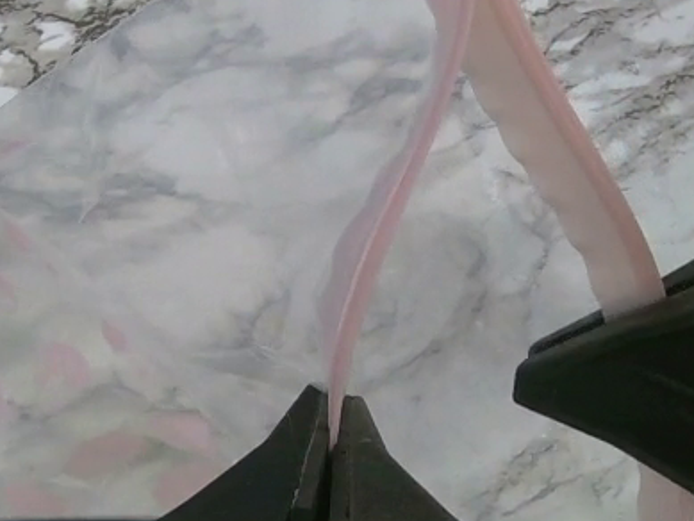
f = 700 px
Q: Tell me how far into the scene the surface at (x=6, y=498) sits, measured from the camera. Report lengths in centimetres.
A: 33.5cm or so.
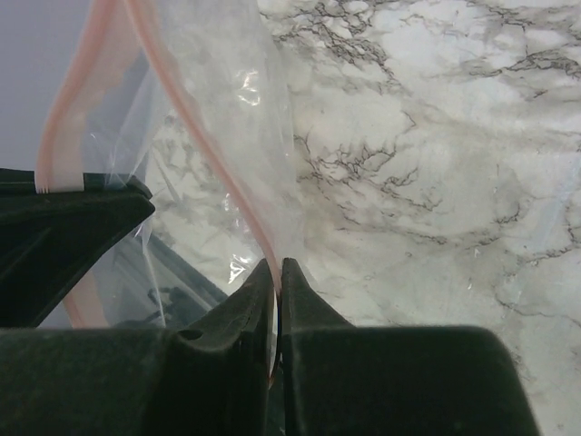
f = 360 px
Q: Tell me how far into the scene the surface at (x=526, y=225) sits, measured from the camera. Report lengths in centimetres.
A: 23.8cm or so.
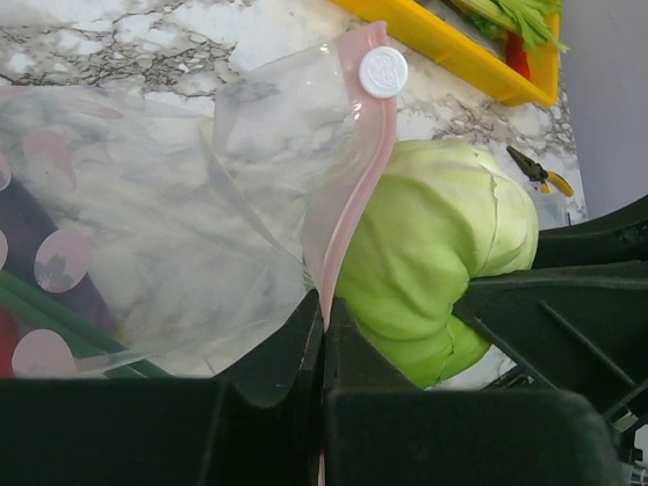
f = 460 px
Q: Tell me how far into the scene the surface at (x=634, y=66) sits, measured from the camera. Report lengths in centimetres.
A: 68.1cm or so.
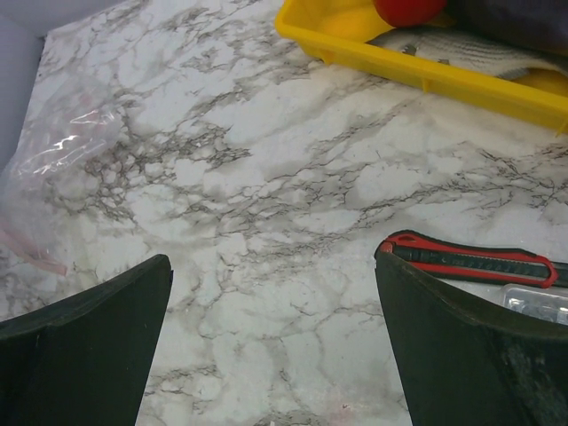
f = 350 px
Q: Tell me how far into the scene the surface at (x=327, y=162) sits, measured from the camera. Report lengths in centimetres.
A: 40.1cm or so.
